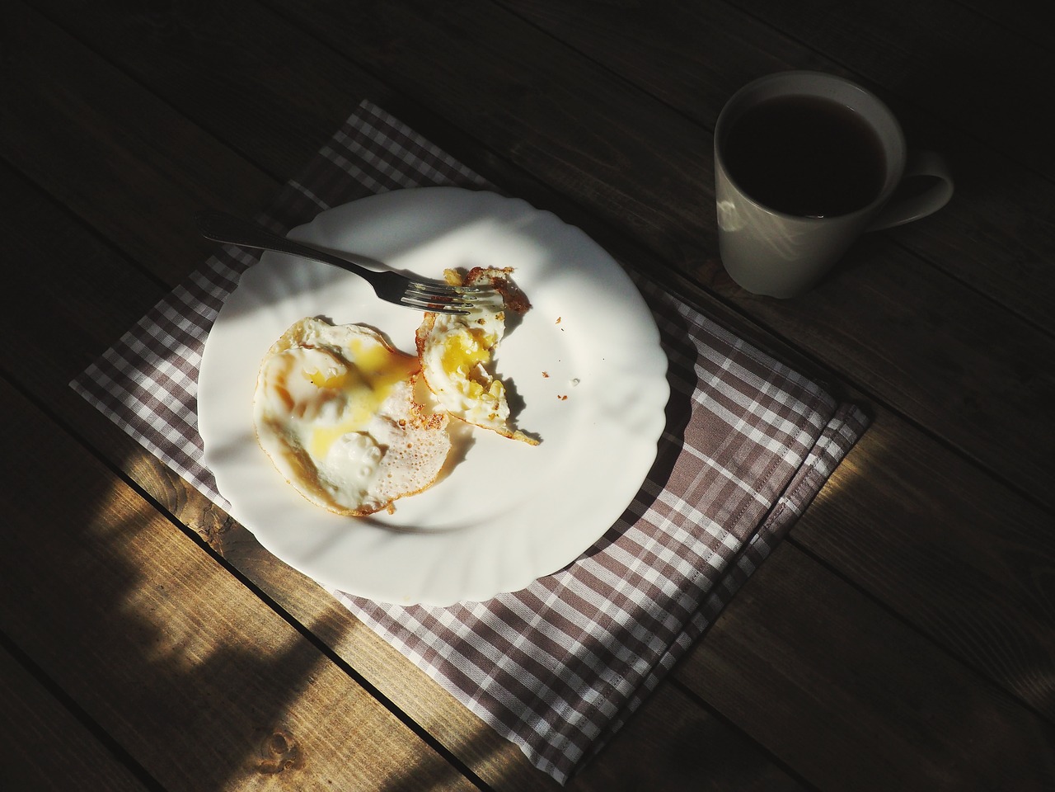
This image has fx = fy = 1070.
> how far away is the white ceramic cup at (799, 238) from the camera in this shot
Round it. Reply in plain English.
In this image, the depth of the white ceramic cup at (799, 238) is roughly 52 cm.
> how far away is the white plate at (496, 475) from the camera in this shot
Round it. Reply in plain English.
In this image, the depth of the white plate at (496, 475) is roughly 55 cm.
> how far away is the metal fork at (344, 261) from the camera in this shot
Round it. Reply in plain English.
In this image, the depth of the metal fork at (344, 261) is roughly 57 cm.
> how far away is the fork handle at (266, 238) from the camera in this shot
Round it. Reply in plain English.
In this image, the depth of the fork handle at (266, 238) is roughly 57 cm.
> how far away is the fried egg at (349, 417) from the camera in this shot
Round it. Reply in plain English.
In this image, the depth of the fried egg at (349, 417) is roughly 55 cm.
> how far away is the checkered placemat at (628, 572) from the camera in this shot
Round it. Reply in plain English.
In this image, the depth of the checkered placemat at (628, 572) is roughly 55 cm.
